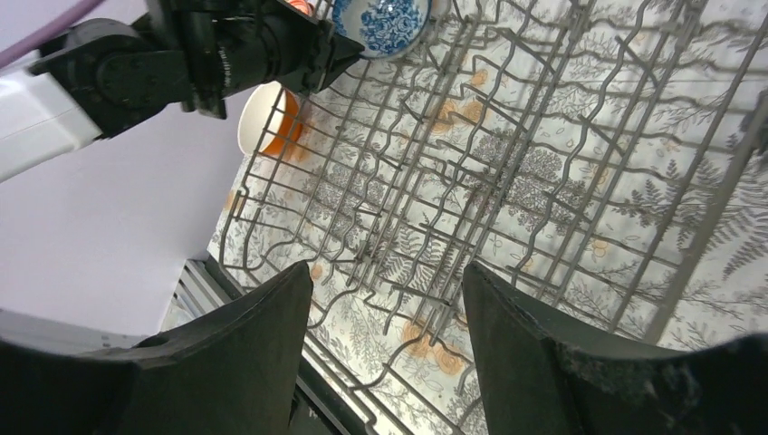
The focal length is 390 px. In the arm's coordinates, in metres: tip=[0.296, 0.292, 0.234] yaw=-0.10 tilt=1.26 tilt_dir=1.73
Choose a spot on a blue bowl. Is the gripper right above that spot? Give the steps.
Blue bowl: pixel (382, 23)
Where the gripper would land: (562, 305)
Offset right in the picture ≈ -0.134 m
Offset up in the picture ≈ 0.314 m
Picture right, in the arm's axes = (cos(yaw), sin(yaw)) = (cos(-0.10), sin(-0.10)) = (0.995, -0.100)
Picture up, in the arm's axes = (-sin(yaw), cos(yaw)) = (0.100, 0.995)
Move = offset right · picture right + offset up · picture up = -0.134 · (0.995, -0.100) + 0.314 · (0.100, 0.995) = (-0.102, 0.326) m
Target = tip + move = (0.296, 0.292) + (-0.102, 0.326) = (0.194, 0.618) m
Length of the move = √((-0.102)² + 0.326²) = 0.342 m
Lined up (within 0.02 m)? 0.342 ≥ 0.02, so no
